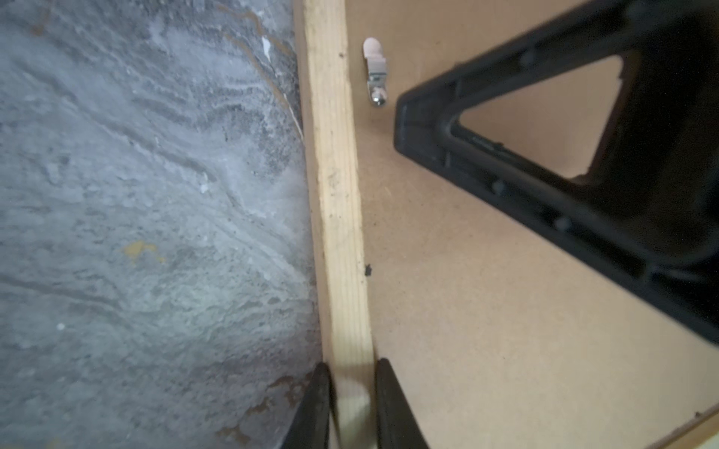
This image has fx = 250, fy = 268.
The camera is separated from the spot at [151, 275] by 8.4 cm.
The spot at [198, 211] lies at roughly 8.9 cm from the camera.
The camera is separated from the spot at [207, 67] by 8.9 cm.
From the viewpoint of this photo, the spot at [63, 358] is 7.8 cm away.
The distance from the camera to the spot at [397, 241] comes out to 10.5 cm.
